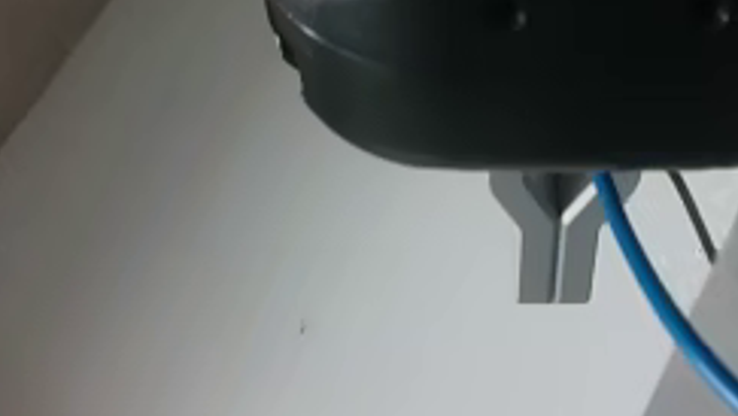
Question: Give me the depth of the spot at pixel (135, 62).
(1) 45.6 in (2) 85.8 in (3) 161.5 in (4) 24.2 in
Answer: 2

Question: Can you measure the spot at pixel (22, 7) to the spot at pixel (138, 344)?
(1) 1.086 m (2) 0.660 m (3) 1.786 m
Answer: 1

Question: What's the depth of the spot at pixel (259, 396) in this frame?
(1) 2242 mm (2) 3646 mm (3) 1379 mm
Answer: 3

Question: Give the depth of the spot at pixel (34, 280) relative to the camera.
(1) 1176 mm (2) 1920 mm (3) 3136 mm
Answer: 2

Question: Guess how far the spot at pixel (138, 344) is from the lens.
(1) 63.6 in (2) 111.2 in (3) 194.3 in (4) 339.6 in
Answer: 1

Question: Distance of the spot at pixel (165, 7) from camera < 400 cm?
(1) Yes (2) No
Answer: 1

